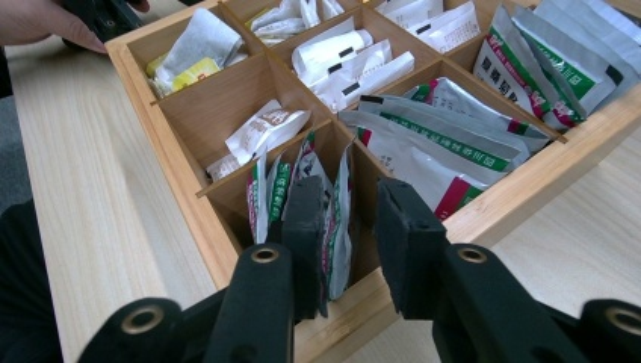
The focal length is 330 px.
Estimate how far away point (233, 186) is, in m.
0.147
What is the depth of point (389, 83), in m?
0.165
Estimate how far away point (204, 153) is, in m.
0.216
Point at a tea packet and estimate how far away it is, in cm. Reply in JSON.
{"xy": [442, 94], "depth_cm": 16.6}
